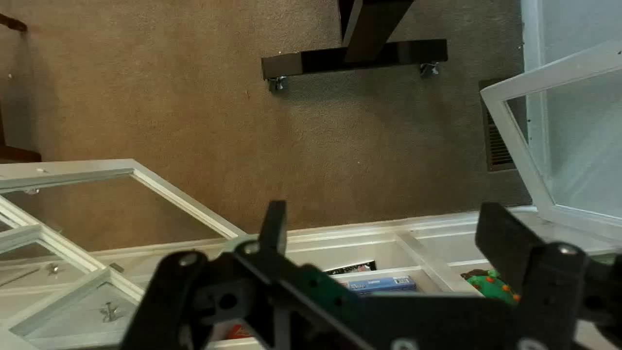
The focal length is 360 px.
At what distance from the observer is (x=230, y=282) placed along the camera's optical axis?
0.366 ft

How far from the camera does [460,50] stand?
1152 mm

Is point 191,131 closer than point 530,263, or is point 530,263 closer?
point 530,263

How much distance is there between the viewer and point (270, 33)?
1141 mm

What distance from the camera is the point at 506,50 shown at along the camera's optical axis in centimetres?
115.5

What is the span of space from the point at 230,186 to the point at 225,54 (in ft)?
1.398

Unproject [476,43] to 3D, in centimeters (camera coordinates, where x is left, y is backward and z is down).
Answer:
(-52.5, -115.2, -42.7)

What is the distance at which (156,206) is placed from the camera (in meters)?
1.071

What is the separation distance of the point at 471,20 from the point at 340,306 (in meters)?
1.289

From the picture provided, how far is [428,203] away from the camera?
1186mm

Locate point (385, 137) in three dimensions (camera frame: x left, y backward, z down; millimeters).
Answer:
(-232, -1169, -128)

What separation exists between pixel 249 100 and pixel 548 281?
1129 mm

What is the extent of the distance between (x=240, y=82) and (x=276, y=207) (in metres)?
1.075

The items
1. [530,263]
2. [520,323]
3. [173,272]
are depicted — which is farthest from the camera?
[530,263]

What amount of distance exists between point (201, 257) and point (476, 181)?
121.6cm

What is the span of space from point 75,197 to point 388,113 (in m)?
1.000

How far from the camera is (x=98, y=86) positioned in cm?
115.1

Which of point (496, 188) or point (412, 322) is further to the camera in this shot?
point (496, 188)

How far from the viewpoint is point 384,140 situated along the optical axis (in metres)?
1.170

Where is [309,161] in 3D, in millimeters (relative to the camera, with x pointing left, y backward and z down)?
(15, -1171, -48)

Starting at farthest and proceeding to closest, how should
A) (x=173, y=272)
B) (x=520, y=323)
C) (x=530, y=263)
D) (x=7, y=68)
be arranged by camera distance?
(x=7, y=68) > (x=530, y=263) > (x=173, y=272) > (x=520, y=323)

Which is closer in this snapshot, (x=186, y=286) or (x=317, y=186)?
(x=186, y=286)

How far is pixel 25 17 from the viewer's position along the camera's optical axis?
1.140m
